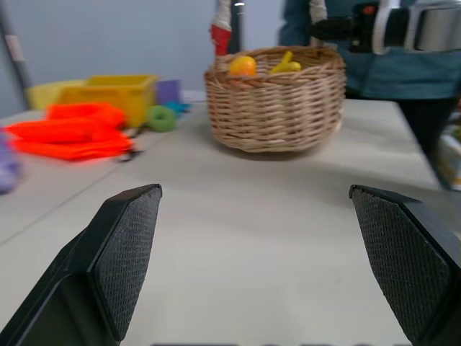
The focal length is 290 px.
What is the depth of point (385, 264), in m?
0.081
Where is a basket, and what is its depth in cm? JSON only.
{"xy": [264, 112], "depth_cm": 35.1}
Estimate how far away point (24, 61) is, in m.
0.815
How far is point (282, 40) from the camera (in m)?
0.781
